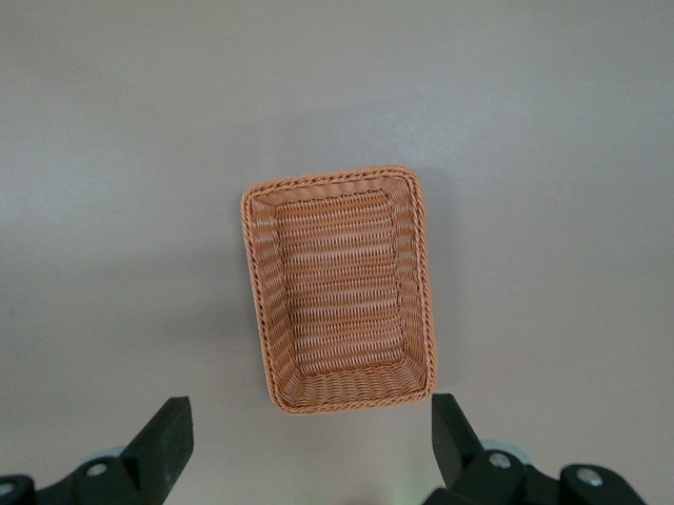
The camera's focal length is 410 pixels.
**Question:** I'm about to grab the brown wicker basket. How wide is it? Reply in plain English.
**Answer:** The breadth of the brown wicker basket is about 0.241 metres.

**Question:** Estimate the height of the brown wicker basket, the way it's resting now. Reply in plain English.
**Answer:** The brown wicker basket stands 0.060 metres high.

